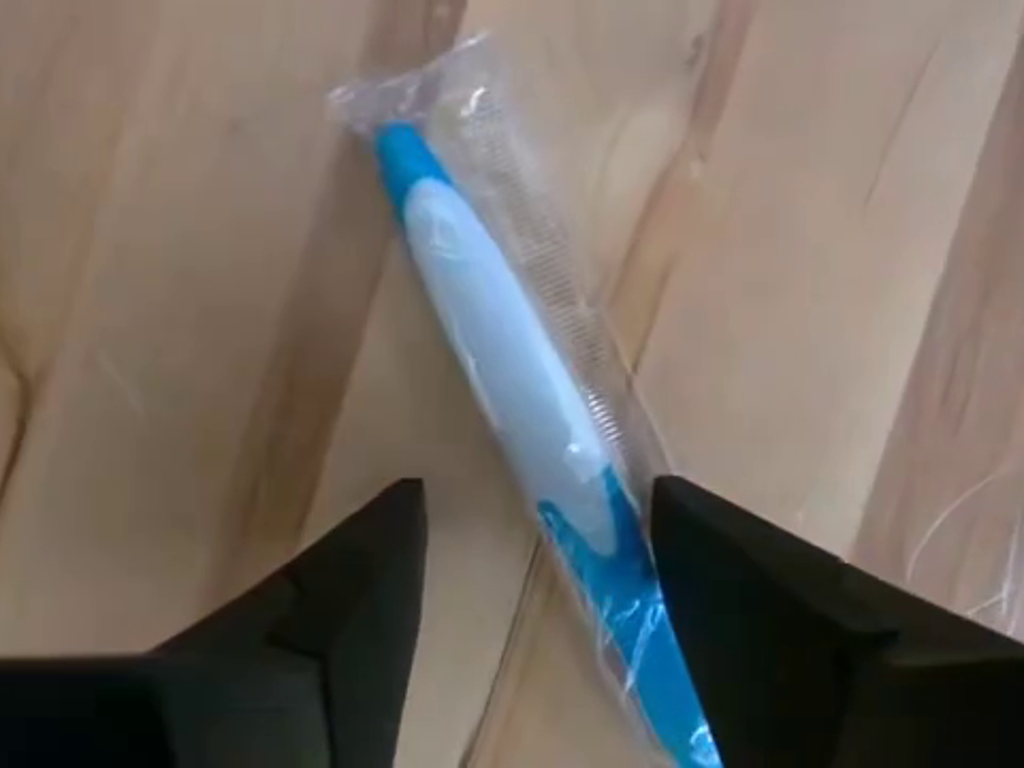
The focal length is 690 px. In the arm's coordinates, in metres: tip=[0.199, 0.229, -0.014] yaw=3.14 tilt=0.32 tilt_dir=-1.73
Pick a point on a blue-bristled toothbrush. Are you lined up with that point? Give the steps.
Blue-bristled toothbrush: at (515, 365)
Spot straight below the gripper: (549, 500)
Offset right in the image: about -0.007 m
Offset up in the image: about 0.022 m
Image right, in the arm's axes = (cos(yaw), sin(yaw)) = (cos(3.14), sin(3.14)) = (-1.000, 0.002)
Image up, in the arm's axes = (-sin(yaw), cos(yaw)) = (-0.002, -1.000)
Move = offset right * image right + offset up * image up = -0.007 * (-1.000, 0.002) + 0.022 * (-0.002, -1.000) = (0.007, -0.022) m
New position = tip + move = (0.199, 0.229) + (0.007, -0.022) = (0.206, 0.207) m
Length of the move = sqrt(0.007^2 + (-0.022)^2) = 0.023 m
Lined up (within 0.02 m)? 0.023 >= 0.02, so no
